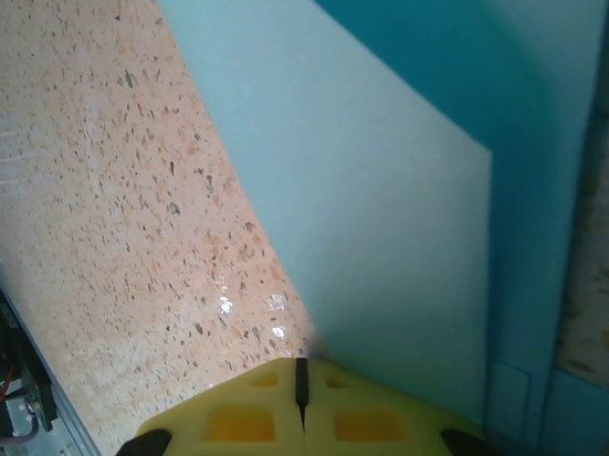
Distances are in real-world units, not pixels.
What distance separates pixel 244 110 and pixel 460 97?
0.045 meters

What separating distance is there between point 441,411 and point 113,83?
0.401ft

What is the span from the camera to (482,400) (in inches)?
2.58

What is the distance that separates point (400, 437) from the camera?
6.5 cm

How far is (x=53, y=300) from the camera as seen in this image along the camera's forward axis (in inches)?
10.62

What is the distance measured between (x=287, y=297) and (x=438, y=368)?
3.5 centimetres

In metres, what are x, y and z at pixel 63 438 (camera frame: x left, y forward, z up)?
(0.214, 0.381, -0.187)

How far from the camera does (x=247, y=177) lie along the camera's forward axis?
0.091m

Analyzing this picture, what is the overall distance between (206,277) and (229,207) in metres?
0.027

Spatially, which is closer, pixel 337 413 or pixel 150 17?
pixel 337 413

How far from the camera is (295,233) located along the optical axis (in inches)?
3.36

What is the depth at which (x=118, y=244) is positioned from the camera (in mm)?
159

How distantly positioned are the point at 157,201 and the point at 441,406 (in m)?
0.094

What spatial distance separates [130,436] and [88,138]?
0.155m

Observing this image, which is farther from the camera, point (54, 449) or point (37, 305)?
point (54, 449)

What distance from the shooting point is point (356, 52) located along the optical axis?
2.54 inches

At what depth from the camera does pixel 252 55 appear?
8.1 centimetres

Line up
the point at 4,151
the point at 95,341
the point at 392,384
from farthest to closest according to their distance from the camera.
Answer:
the point at 4,151 > the point at 95,341 > the point at 392,384

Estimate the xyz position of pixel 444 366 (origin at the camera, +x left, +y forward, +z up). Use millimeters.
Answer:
(-22, 69, -22)

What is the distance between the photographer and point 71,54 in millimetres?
146

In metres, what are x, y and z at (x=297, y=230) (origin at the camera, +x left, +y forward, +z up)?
(0.001, 0.085, 0.000)

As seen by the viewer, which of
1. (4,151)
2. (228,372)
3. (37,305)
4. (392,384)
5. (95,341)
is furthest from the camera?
(37,305)

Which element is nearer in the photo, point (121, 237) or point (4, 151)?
point (121, 237)
